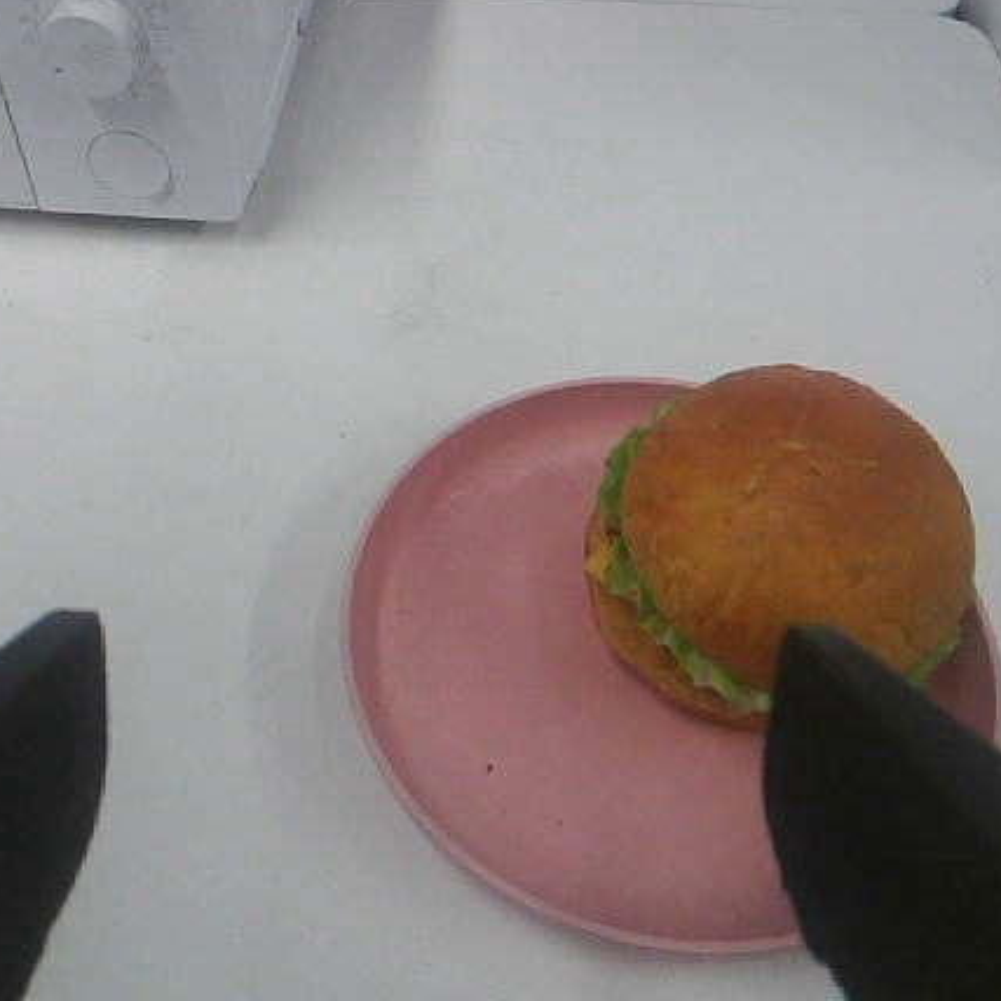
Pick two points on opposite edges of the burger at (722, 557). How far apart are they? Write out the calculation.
Real size ~ 11.3 cm
Edges: (591, 596), (963, 488)
Apparent size = sqrt((963 - 591)**2 + (596 - 488)**2) = 387 px
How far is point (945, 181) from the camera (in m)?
0.571
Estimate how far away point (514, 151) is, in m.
0.586
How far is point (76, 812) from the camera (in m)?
0.113
